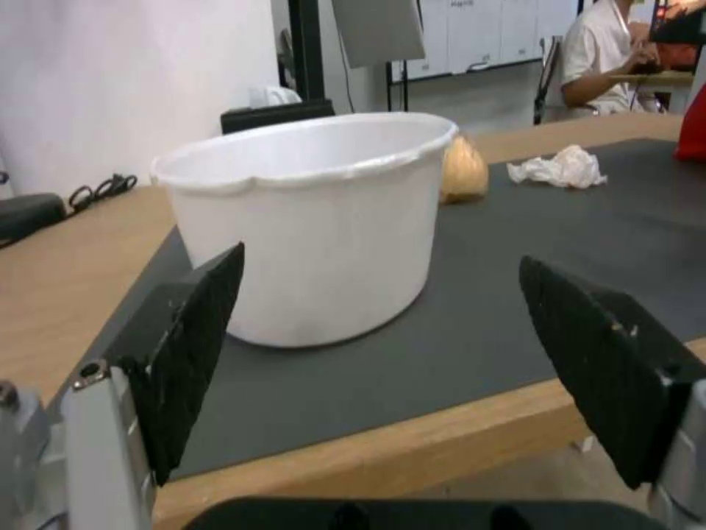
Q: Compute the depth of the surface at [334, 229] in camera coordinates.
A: The camera is 0.193 m from the surface at [334, 229].
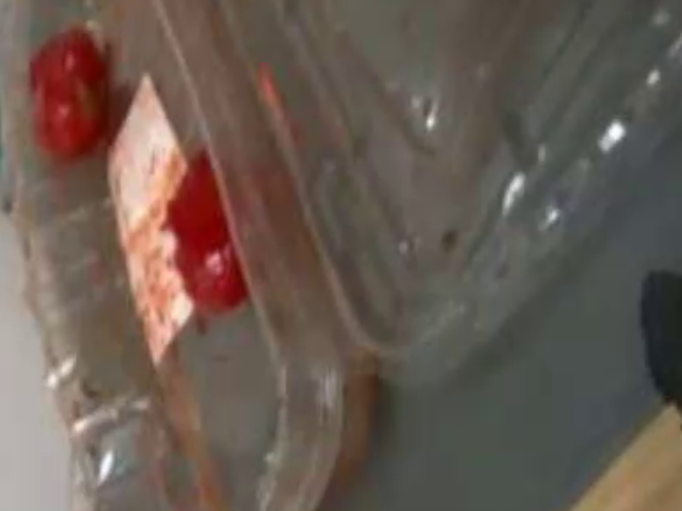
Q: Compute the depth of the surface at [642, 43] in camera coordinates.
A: The camera is 0.142 m from the surface at [642, 43].
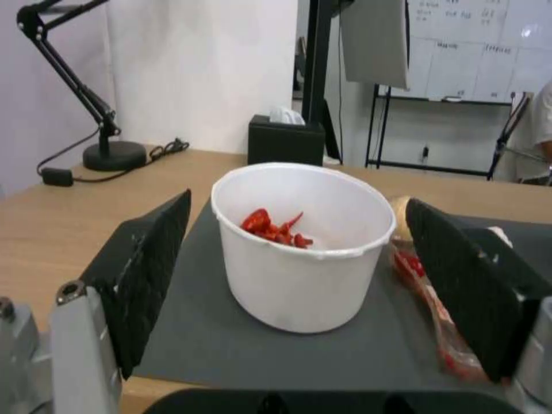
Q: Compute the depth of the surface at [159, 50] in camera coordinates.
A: The camera is 0.783 m from the surface at [159, 50].
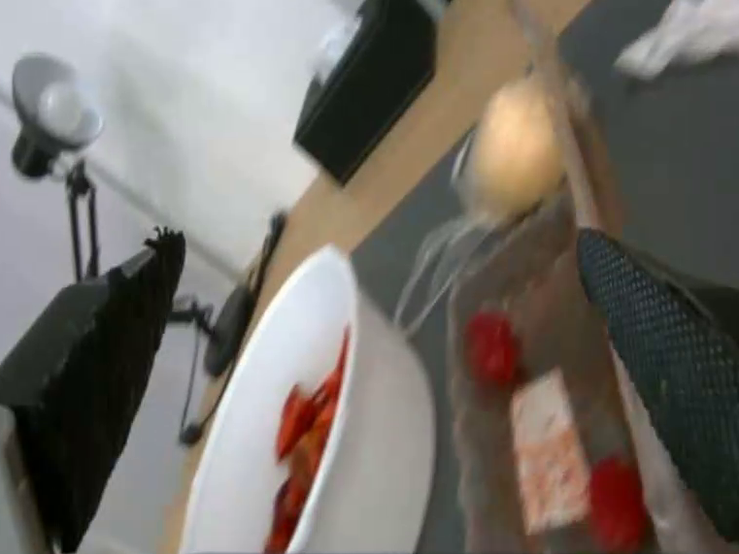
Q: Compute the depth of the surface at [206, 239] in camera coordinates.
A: The camera is 0.983 m from the surface at [206, 239].
